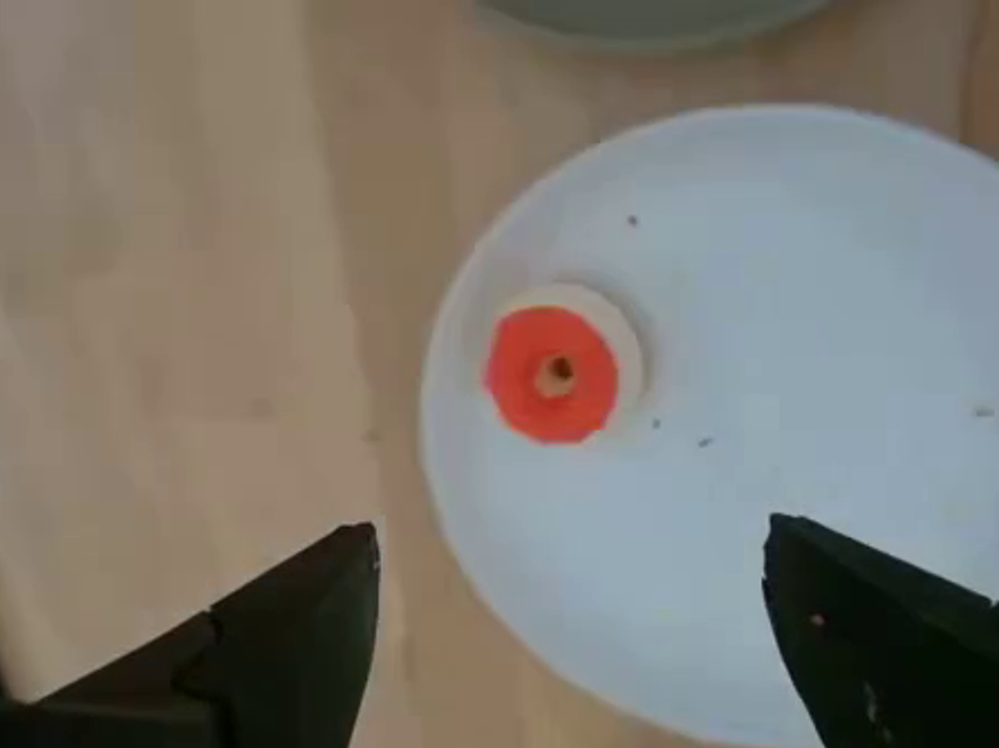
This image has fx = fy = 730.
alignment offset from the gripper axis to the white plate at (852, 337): right by 9 cm, up by 1 cm
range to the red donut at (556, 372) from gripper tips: 12 cm
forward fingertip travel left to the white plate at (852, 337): 10 cm
